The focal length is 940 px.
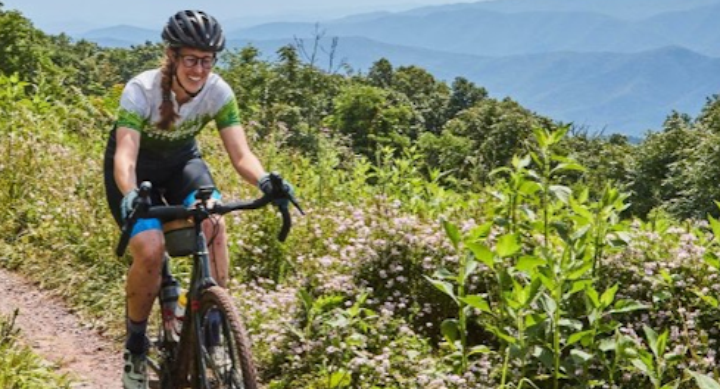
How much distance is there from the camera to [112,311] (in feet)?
26.7

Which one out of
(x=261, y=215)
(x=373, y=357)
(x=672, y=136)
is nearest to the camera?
(x=373, y=357)

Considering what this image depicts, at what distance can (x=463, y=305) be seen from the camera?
6.42 meters

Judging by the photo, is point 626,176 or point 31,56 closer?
point 31,56

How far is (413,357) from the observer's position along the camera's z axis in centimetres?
626

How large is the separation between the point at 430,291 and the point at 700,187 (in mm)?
47442

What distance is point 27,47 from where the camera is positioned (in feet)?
119

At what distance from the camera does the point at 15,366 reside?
6.05 m

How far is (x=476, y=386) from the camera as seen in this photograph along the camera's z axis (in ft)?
19.1

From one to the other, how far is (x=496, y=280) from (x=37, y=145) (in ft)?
25.7

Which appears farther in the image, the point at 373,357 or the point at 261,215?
the point at 261,215

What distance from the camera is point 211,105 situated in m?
5.43

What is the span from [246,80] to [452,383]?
4672 centimetres

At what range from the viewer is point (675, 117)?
79014mm

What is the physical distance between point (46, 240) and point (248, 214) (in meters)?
2.56

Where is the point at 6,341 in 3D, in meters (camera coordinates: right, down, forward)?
(-2.59, 1.08, 6.65)

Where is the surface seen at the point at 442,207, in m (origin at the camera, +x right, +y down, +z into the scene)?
(0.68, 0.10, 8.05)

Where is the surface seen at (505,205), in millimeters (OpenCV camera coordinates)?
(983, 71, 6609)

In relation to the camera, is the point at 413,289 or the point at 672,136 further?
the point at 672,136

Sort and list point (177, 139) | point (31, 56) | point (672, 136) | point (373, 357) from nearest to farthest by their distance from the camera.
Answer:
1. point (177, 139)
2. point (373, 357)
3. point (31, 56)
4. point (672, 136)

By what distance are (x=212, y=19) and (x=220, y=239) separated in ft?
4.09

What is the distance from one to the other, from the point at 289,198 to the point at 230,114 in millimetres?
927

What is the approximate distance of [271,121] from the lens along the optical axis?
41.4 ft
